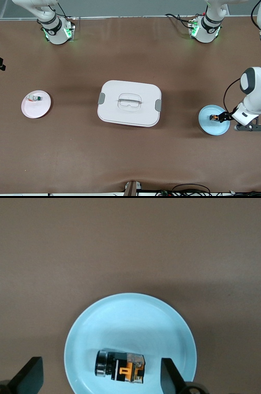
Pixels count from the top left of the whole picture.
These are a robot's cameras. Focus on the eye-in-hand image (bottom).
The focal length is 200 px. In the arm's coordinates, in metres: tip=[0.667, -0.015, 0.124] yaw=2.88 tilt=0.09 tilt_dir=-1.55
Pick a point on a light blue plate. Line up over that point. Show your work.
Light blue plate: pixel (102, 327)
Where the gripper would land: (110, 335)
Offset right in the picture ≈ -0.011 m
Offset up in the picture ≈ 0.011 m
Picture right, in the arm's axes = (cos(yaw), sin(yaw)) = (cos(2.88), sin(2.88)) = (-0.966, 0.259)
Picture up, in the arm's axes = (-sin(yaw), cos(yaw)) = (-0.259, -0.966)
Move = offset right × picture right + offset up × picture up = -0.011 × (-0.966, 0.259) + 0.011 × (-0.259, -0.966) = (0.008, -0.013) m
New position = tip + move = (0.667, -0.015) + (0.008, -0.013) = (0.675, -0.028) m
Distance to move = √(0.008² + (-0.013)²) = 0.015 m
Lined up already (within 0.02 m)? 0.015 < 0.02, so yes
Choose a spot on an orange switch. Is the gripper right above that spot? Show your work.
Orange switch: pixel (120, 366)
Where the gripper would land: (110, 335)
Offset right in the picture ≈ 0.014 m
Offset up in the picture ≈ -0.036 m
Picture right, in the arm's axes = (cos(yaw), sin(yaw)) = (cos(2.88), sin(2.88)) = (-0.966, 0.259)
Picture up, in the arm's axes = (-sin(yaw), cos(yaw)) = (-0.259, -0.966)
Move = offset right × picture right + offset up × picture up = 0.014 × (-0.966, 0.259) + (-0.036) × (-0.259, -0.966) = (-0.004, 0.038) m
New position = tip + move = (0.667, -0.015) + (-0.004, 0.038) = (0.663, 0.023) m
Distance to move = √((-0.004)² + 0.038²) = 0.038 m
Lined up (within 0.02 m)? 0.038 ≥ 0.02, so no
